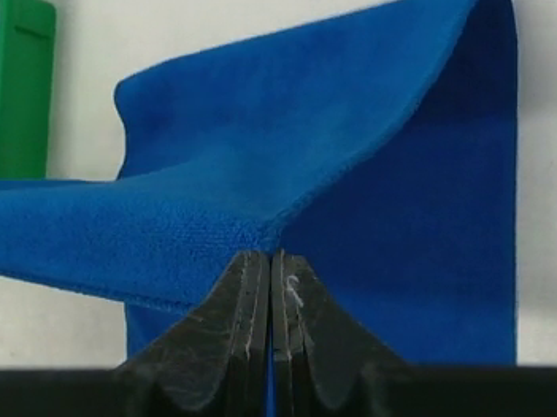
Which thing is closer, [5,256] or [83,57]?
[5,256]

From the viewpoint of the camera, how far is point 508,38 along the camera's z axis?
13.16 inches

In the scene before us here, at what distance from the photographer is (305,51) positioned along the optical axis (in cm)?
39.7

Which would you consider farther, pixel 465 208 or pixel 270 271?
pixel 465 208

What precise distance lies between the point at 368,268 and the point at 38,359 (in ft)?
1.092

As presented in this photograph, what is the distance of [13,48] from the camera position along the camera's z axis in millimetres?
522

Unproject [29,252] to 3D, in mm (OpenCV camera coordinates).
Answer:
(-92, 16, 230)

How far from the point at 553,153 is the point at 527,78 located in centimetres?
4.3

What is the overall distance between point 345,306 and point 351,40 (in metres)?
0.160

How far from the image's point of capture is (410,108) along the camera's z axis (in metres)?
0.319

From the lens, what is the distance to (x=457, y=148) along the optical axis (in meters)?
0.340

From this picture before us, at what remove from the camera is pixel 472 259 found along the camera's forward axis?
13.21 inches

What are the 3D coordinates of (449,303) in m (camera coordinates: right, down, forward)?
(0.092, 0.051, 0.340)

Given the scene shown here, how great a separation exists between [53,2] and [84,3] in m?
0.047

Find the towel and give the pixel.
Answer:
(292, 141)

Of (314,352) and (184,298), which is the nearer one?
(314,352)

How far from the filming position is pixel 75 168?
53.6 centimetres

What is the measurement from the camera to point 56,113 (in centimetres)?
55.7
